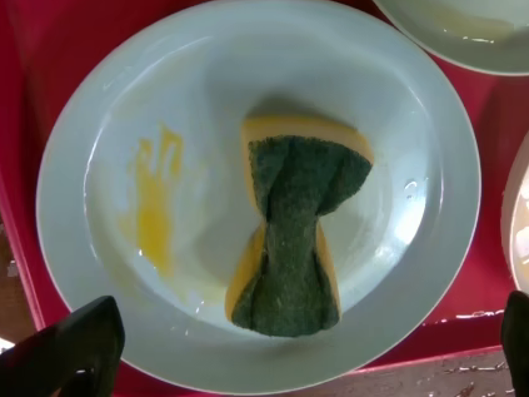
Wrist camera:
For a straight-on approach to the sponge near (307, 154), shift the end effector 0.3 cm left and 1.1 cm up.
Depth aside, aligning with the tray near (40, 6) needs a move of 9.9 cm left and 6.2 cm up.
In image space, the end effector points at the white plate near (270, 53) after moving up.
In the left-right direction, the white plate near (270, 53) is displaced from the claw by 1.8 cm left.
The tray near (40, 6) lies ahead of the gripper tips, along the gripper axis, by 8.7 cm.
Along the tool axis, the sponge near (307, 154) sits beyond the tool tip by 6.9 cm.
